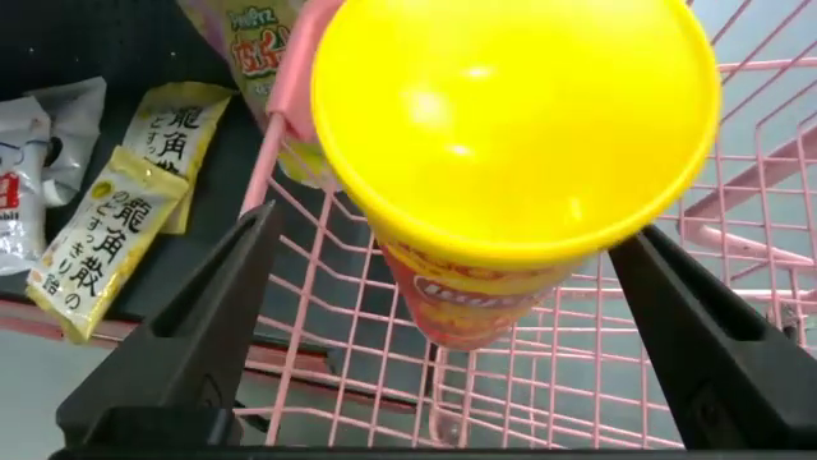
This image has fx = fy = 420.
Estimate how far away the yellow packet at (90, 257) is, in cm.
44.1
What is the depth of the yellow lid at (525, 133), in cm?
7.3
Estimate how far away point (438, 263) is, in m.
0.08
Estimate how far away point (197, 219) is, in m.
0.47
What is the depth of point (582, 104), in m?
0.08
